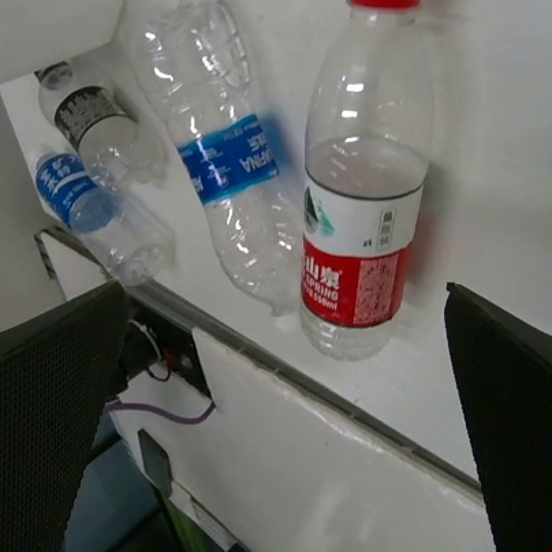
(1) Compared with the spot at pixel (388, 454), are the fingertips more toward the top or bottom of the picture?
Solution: Top
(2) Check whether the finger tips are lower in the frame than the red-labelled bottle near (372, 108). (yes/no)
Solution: Yes
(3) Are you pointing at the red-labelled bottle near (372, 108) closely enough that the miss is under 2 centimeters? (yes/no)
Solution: No
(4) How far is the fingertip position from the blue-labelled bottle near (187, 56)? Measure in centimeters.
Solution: 23.3 centimeters
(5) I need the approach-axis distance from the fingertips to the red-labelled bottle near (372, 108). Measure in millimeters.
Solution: 116 millimeters
